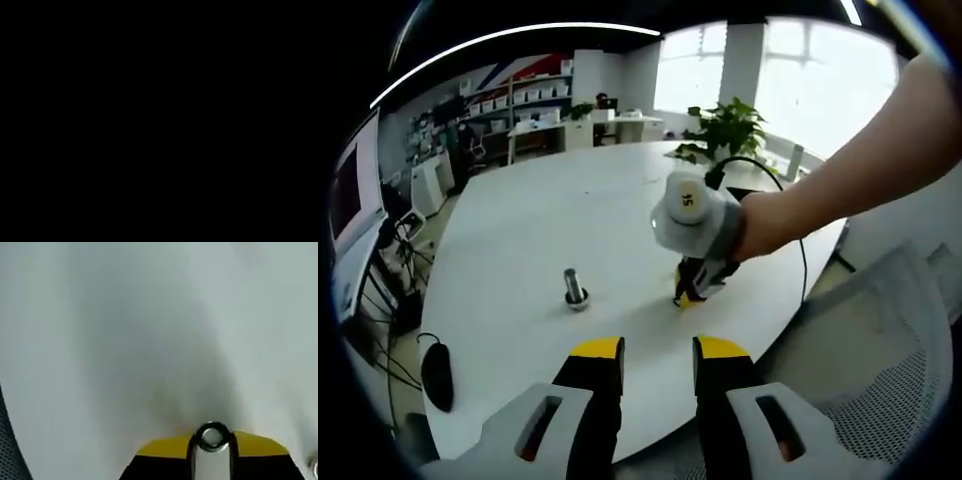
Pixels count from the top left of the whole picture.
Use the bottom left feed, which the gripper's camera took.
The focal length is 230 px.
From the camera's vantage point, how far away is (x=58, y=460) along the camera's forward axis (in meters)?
0.138

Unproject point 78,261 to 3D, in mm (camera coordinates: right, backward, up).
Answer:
(-62, -148, 69)

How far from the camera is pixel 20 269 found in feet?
0.527

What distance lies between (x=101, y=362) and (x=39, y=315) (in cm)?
6.5

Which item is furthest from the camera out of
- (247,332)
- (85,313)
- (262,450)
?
(85,313)

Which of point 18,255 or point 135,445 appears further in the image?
point 18,255

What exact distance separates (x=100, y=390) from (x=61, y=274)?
8.9 centimetres

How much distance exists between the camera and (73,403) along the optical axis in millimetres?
139

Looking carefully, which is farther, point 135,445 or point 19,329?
point 19,329

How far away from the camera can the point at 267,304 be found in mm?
121

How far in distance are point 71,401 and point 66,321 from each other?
0.171ft

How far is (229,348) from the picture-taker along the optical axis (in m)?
0.123

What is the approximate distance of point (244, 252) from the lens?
0.126 m

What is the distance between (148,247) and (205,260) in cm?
4.0

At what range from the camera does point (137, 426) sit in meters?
0.130

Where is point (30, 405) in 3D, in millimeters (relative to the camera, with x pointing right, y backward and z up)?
(-95, -146, -34)

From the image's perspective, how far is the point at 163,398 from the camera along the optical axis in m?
0.128
